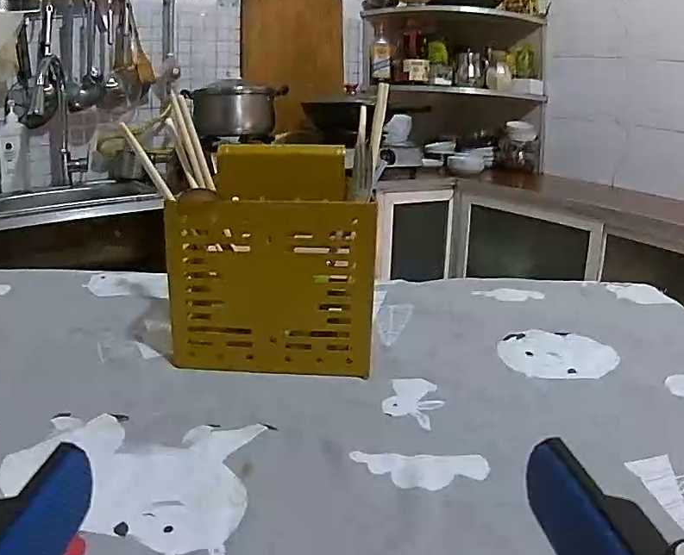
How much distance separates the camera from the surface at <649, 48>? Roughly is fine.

155 centimeters

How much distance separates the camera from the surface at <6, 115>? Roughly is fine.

136 centimeters

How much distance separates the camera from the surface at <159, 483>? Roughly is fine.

26 centimeters

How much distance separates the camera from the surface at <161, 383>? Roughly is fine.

37 centimeters

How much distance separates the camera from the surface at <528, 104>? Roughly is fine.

204 centimeters

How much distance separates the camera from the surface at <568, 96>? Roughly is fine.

189 centimeters

